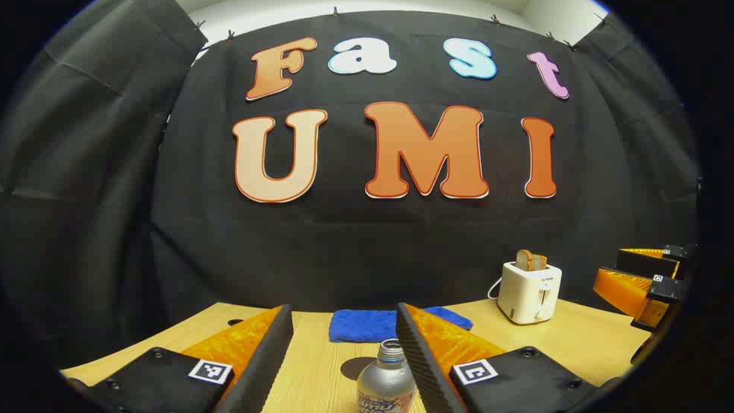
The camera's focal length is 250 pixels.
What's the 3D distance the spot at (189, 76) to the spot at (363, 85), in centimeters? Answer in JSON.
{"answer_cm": 72.4}
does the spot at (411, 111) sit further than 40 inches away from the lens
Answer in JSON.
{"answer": false}
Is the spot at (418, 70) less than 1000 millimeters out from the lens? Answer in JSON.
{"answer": true}
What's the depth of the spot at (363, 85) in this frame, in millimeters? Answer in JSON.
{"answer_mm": 646}
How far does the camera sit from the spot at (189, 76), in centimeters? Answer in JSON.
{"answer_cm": 63.7}
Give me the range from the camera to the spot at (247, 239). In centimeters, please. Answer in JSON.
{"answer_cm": 61.2}
